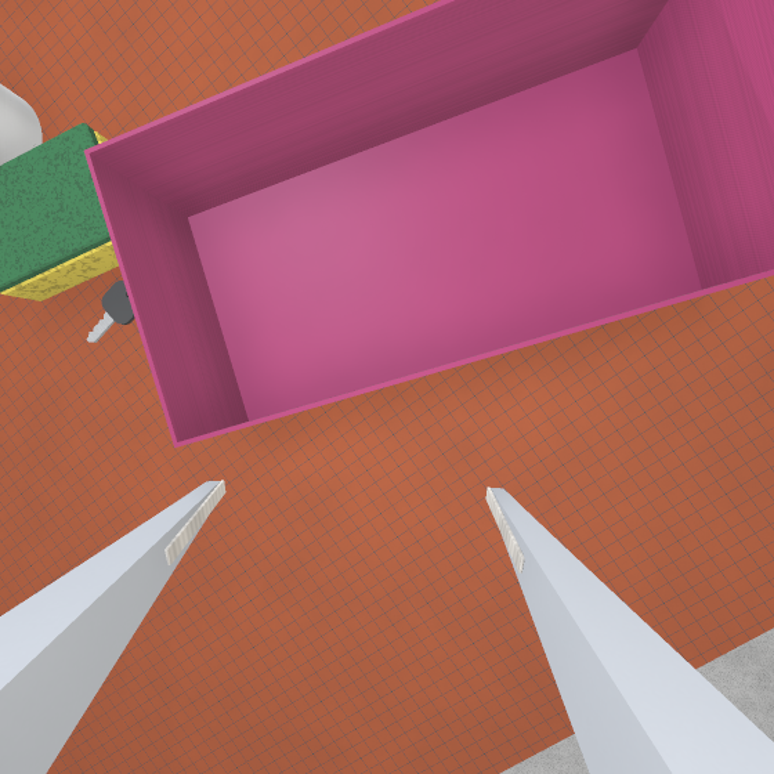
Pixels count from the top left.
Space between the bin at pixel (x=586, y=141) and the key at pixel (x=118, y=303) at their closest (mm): 50 millimeters
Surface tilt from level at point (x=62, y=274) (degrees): 89°
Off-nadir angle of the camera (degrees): 7°
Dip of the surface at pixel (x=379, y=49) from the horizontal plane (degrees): 90°
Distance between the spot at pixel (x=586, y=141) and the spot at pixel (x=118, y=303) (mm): 331 millimeters
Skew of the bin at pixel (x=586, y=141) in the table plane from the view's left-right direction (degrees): 16°
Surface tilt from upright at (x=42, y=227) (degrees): 90°
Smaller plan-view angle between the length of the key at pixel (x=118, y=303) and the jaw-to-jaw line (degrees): 45°
